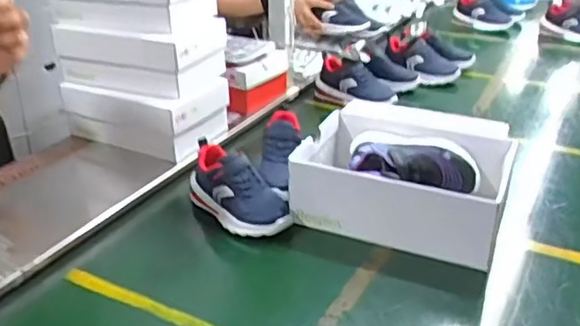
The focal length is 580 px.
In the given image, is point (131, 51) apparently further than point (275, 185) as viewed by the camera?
Yes

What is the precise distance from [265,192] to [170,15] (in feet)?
1.137

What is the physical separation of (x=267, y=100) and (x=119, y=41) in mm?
424

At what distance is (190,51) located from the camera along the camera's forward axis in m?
1.033

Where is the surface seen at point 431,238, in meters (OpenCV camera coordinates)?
(0.210, 0.112, 0.860)

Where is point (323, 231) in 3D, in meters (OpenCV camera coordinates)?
(0.051, 0.106, 0.895)

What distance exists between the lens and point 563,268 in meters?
0.849

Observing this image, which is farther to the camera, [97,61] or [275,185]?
[97,61]

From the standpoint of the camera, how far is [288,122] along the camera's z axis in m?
1.074

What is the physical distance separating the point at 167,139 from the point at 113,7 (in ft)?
0.824

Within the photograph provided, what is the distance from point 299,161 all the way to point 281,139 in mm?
109

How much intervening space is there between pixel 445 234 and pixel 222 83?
1.729 feet

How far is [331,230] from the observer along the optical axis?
911 mm

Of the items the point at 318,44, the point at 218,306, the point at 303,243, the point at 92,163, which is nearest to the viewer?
the point at 303,243

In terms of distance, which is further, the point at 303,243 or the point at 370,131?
the point at 370,131

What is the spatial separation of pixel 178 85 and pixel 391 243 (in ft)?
1.483

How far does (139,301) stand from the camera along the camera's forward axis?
29.46 inches

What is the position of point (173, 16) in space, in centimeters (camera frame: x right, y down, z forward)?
(-19.8, -25.0, 99.0)

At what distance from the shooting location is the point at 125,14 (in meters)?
1.021

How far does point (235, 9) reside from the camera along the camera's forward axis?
5.541ft

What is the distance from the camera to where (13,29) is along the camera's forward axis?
2.280 feet

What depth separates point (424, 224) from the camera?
86.2 cm

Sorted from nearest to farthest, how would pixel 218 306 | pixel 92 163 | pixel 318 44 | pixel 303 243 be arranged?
1. pixel 303 243
2. pixel 218 306
3. pixel 92 163
4. pixel 318 44
